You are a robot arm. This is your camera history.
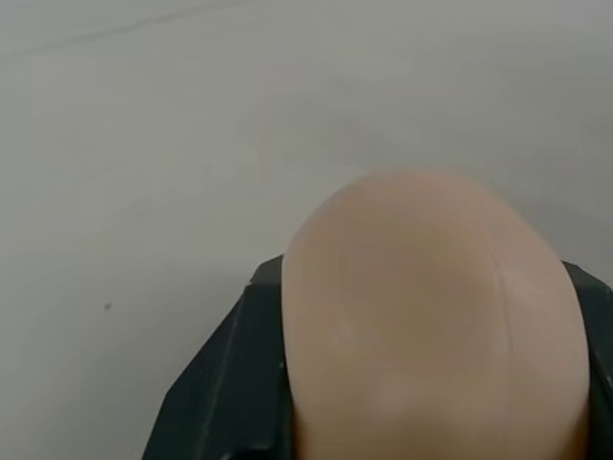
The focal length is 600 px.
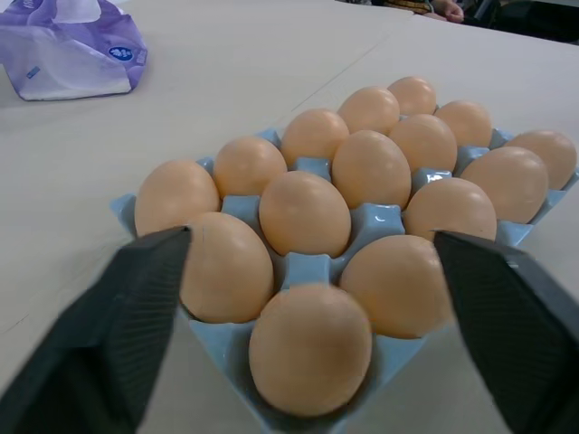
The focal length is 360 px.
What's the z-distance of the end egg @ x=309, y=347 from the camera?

105 millimeters

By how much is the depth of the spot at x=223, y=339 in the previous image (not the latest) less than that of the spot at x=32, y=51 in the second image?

233 millimeters

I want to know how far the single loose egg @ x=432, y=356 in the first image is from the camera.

60 millimeters

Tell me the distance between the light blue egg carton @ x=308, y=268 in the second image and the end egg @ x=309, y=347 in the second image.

38 millimeters

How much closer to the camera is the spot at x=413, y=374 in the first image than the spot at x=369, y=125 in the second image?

139 millimeters

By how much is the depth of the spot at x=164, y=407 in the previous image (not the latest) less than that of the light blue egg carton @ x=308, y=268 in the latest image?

75 millimeters

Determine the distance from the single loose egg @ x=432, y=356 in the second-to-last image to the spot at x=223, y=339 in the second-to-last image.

24 millimeters

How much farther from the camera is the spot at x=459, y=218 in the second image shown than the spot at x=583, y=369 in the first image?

92 millimeters

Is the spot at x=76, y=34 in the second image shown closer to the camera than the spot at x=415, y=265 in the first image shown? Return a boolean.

False

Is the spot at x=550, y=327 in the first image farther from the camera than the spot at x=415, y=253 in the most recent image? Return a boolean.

False

